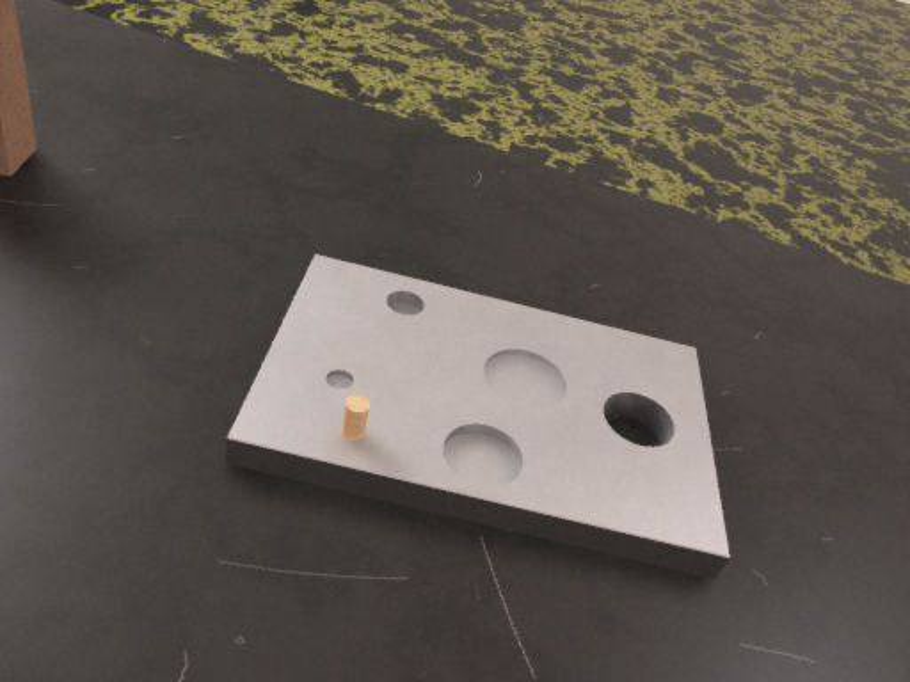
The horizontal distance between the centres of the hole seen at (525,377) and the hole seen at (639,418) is 5.4 cm.
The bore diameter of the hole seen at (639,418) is 3.4 cm.
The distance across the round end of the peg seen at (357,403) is 0.9 cm.
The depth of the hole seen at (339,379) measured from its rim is 0.3 cm.
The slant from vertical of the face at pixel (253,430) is 90°.
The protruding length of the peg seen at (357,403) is 1.7 cm.
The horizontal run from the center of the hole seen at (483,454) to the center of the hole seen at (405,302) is 9.8 cm.
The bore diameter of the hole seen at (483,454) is 3.3 cm.
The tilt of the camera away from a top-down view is 50°.
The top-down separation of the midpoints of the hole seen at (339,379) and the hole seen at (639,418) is 13.5 cm.
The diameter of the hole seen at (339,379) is 1.2 cm.
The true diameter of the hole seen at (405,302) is 1.9 cm.
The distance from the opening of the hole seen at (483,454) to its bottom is 0.6 cm.
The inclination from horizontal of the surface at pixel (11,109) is 90°.
